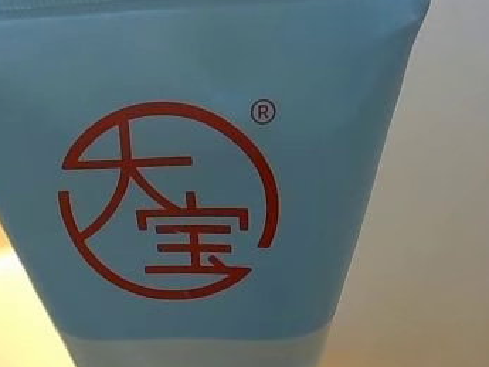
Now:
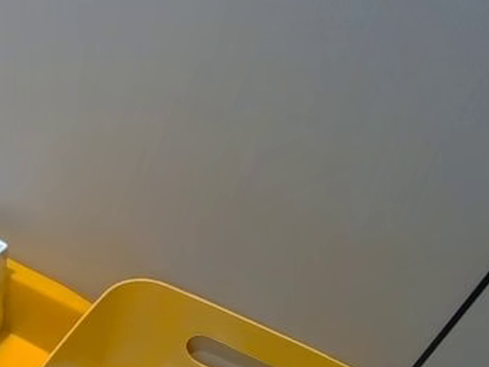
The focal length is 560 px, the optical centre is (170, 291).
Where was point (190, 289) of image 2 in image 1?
out of view
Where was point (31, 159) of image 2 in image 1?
[358, 283]
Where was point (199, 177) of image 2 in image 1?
out of view
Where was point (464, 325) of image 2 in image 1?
out of view
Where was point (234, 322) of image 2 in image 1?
out of view
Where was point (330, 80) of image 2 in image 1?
out of view
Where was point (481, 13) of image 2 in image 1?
out of view
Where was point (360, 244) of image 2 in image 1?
out of view
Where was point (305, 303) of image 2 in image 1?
out of view
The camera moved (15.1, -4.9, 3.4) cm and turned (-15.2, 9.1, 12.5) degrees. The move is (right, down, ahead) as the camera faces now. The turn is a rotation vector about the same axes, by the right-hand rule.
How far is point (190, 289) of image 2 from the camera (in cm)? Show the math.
Same point in image 1: out of view, so can't triangulate
Estimated depth ~ 38.5 cm
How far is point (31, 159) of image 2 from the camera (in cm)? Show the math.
Same point in image 1: (358, 283)
Lens distortion: small
Without the rotation = (358, 283) rotated by (15.2, -9.1, -12.5) degrees = (248, 102)
Disparity in x = 248 - 31 = 217 px
Pixels from centre = 248 - 170 = 78 px
Depth = (focal length * move right - pixels from centre * move ahead) / disparity = (560 * 15.1 - 78 * 3.4) / 217 = (8456 - 265.2) / 217 = 8190.8 / 217 = 37.7 cm
